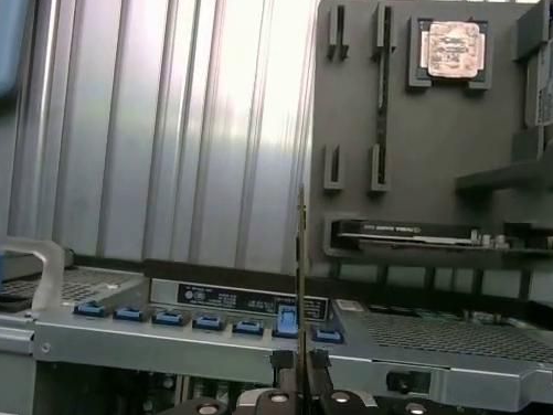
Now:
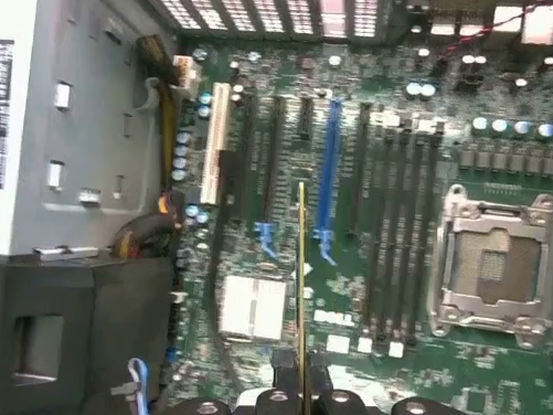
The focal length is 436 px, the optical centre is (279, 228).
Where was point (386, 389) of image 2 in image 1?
out of view
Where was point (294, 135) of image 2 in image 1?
hidden
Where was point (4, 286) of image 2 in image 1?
out of view
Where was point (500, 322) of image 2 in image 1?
out of view
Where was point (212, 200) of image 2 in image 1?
out of view
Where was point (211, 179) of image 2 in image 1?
out of view
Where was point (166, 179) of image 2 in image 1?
out of view
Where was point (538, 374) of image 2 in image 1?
out of view
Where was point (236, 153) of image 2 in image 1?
out of view
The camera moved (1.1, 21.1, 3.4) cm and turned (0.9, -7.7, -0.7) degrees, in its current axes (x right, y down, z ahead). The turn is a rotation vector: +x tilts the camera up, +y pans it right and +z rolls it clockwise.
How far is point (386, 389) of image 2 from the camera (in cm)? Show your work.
In image 1: out of view, so can't triangulate
Estimated depth ≈ 30.2 cm
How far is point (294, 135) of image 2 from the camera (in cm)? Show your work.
In image 1: hidden, so can't triangulate
Estimated depth ≈ 31.3 cm
